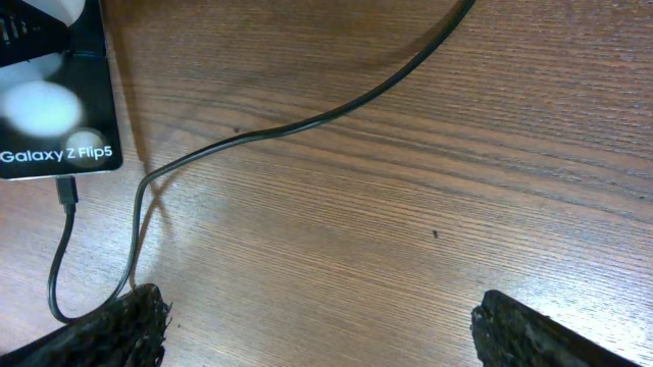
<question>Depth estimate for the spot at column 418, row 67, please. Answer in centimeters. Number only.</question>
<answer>17.3</answer>
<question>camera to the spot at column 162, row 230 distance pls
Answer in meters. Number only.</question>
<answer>0.255</answer>
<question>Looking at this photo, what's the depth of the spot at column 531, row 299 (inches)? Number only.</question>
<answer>7.2</answer>
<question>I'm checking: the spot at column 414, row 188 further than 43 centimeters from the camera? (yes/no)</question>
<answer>no</answer>
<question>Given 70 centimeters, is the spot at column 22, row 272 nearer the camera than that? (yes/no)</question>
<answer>yes</answer>
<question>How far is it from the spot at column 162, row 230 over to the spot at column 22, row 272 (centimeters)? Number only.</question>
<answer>19.6</answer>
